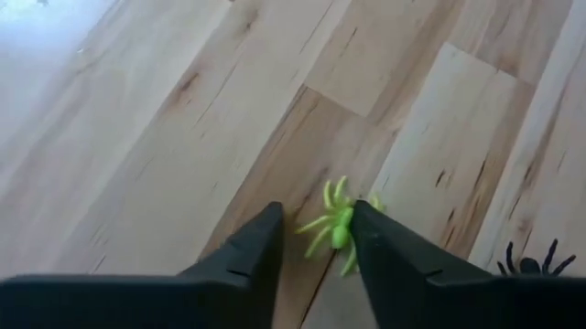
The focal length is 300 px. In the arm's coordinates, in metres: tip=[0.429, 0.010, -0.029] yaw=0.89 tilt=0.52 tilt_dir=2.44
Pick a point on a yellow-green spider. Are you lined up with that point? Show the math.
Yellow-green spider: at (334, 224)
Where the gripper would land: (322, 218)
Offset right in the picture ≈ 0.001 m
Offset up in the picture ≈ -0.002 m
Picture right, in the arm's axes = (cos(yaw), sin(yaw)) = (cos(0.89), sin(0.89)) = (0.629, 0.777)
Picture up, in the arm's axes = (-sin(yaw), cos(yaw)) = (-0.777, 0.629)
Move = offset right · picture right + offset up · picture up = 0.001 · (0.629, 0.777) + (-0.002) · (-0.777, 0.629) = (0.002, 0.000) m
Goal = tip + move = (0.429, 0.010) + (0.002, 0.000) = (0.431, 0.010) m
Distance to move = √(0.002² + 0.000²) = 0.002 m
Lined up (within 0.02 m)? 0.002 < 0.02, so yes
